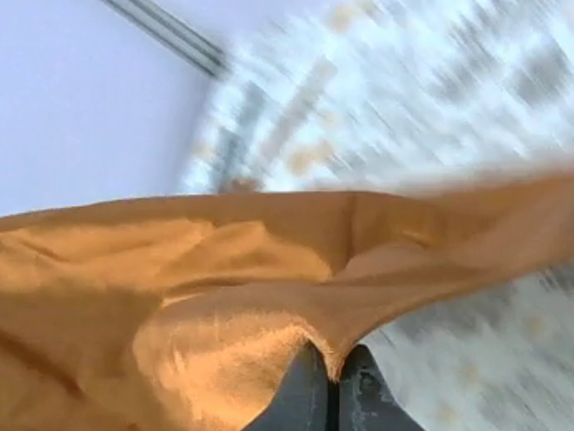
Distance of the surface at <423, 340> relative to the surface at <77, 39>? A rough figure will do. 66 centimeters
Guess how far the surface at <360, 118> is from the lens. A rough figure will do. 79 centimeters
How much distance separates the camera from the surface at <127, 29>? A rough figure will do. 104 centimeters
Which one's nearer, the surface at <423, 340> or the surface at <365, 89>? the surface at <423, 340>
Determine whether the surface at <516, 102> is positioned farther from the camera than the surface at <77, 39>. no
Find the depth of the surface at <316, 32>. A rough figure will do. 94 centimeters
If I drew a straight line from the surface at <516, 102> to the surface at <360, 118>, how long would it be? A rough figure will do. 20 centimeters
